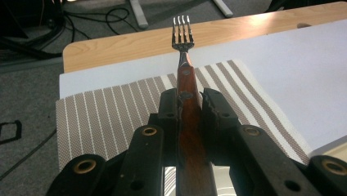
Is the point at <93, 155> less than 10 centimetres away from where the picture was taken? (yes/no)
Yes

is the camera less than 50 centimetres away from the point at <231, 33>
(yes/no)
Yes

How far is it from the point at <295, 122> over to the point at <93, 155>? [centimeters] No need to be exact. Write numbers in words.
Twenty-eight centimetres

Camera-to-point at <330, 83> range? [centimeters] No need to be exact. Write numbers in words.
Thirty-one centimetres

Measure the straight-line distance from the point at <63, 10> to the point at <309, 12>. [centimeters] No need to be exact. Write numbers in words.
One hundred forty-six centimetres

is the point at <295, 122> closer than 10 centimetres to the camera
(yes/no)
No

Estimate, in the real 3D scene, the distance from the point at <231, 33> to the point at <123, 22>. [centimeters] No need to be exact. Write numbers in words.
One hundred eleven centimetres

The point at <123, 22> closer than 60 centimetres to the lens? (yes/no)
No

